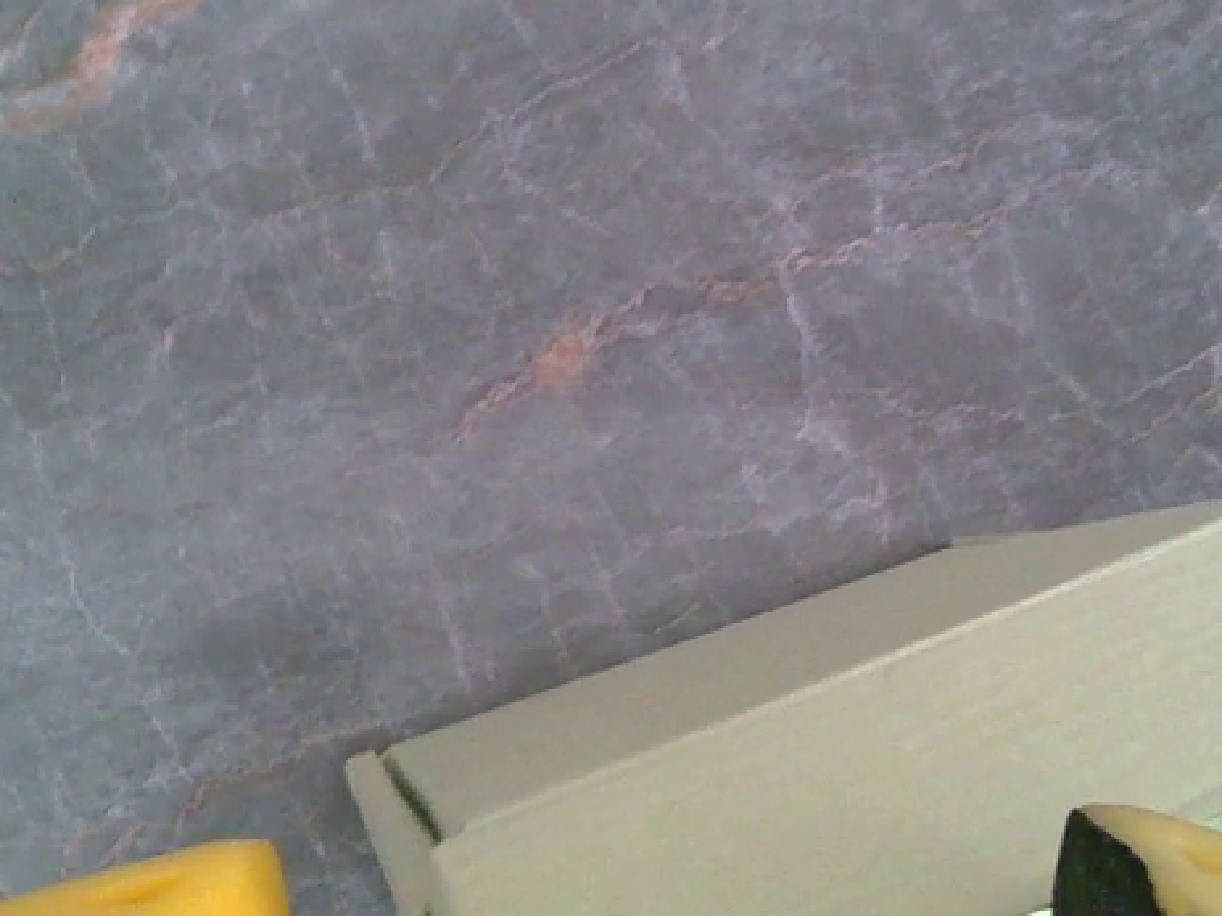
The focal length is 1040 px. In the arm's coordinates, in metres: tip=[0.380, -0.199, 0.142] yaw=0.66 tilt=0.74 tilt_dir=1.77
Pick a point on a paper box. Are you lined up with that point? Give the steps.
Paper box: pixel (880, 769)
Going straight down, the gripper lands at: (437, 766)
Offset right in the picture ~ 0.037 m
Offset up in the picture ~ 0.005 m
Picture right, in the arm's axes = (cos(yaw), sin(yaw)) = (cos(0.66), sin(0.66)) = (0.790, 0.613)
Picture up, in the arm's axes = (-sin(yaw), cos(yaw)) = (-0.613, 0.790)
Move = offset right * picture right + offset up * picture up = 0.037 * (0.790, 0.613) + 0.005 * (-0.613, 0.790) = (0.026, 0.027) m
New position = tip + move = (0.380, -0.199) + (0.026, 0.027) = (0.406, -0.172) m
Length of the move = sqrt(0.026**2 + 0.027**2) = 0.037 m
Lined up (within 0.02 m)? 0.037 >= 0.02, so no
